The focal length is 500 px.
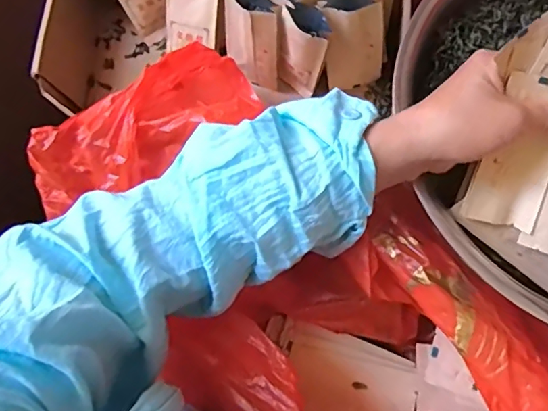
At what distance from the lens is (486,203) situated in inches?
14.12

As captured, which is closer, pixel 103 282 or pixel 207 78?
pixel 103 282

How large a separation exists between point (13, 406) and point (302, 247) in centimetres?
16.9

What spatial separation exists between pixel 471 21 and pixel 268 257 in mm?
270

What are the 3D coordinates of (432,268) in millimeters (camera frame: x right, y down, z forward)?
(111, 41, 355)

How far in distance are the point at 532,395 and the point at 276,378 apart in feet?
0.549

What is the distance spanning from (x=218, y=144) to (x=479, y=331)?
0.696 ft

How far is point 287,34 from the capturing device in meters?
0.411

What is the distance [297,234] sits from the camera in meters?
0.329

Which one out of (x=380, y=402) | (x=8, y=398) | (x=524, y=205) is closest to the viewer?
(x=8, y=398)

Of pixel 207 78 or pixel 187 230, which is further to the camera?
pixel 207 78

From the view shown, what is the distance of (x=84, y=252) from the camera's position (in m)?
0.308

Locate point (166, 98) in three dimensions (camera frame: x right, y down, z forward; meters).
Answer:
(-0.088, -0.090, 0.413)

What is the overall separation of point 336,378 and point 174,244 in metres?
0.210

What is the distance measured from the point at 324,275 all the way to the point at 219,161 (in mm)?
160

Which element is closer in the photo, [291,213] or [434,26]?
[291,213]

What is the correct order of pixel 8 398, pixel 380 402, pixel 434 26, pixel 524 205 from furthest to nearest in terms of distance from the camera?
pixel 380 402
pixel 434 26
pixel 524 205
pixel 8 398

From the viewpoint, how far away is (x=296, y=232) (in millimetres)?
328

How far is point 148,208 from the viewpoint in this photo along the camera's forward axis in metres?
0.324

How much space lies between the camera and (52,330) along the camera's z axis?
270mm

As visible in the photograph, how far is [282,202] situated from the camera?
12.58 inches

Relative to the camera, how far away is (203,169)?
1.069 feet

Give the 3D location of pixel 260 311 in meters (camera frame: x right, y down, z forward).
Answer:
(-0.010, 0.088, 0.463)
